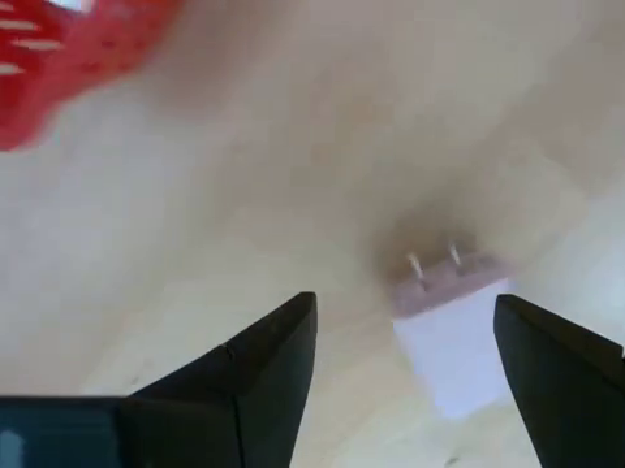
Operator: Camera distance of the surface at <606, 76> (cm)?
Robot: 12.7 cm
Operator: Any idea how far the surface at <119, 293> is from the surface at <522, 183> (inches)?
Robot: 5.5 in
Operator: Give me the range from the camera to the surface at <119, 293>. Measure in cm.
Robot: 14.6 cm
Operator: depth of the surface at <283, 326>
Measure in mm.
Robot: 83 mm
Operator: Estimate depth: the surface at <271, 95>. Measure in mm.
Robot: 129 mm
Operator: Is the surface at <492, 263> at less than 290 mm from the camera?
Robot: yes
